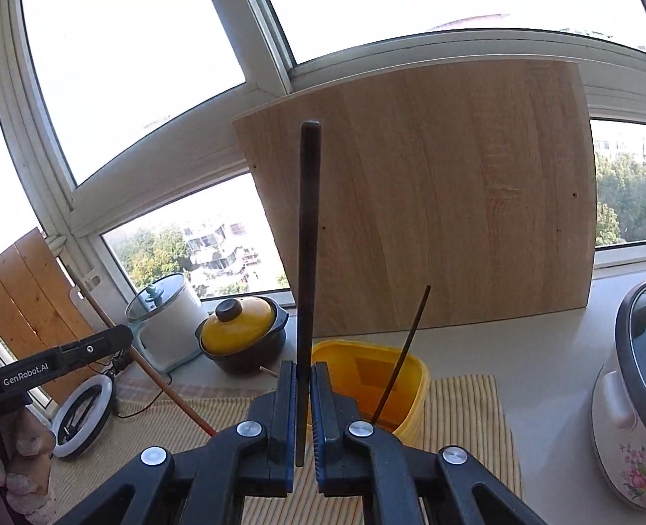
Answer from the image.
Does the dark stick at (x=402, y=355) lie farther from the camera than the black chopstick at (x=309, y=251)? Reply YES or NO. YES
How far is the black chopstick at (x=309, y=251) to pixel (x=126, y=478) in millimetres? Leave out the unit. 83
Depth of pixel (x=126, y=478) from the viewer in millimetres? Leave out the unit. 47
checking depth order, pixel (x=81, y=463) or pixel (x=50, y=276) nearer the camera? pixel (x=81, y=463)
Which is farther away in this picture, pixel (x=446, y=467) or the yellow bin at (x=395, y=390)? yellow bin at (x=395, y=390)
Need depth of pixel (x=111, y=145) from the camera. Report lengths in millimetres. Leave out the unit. 529
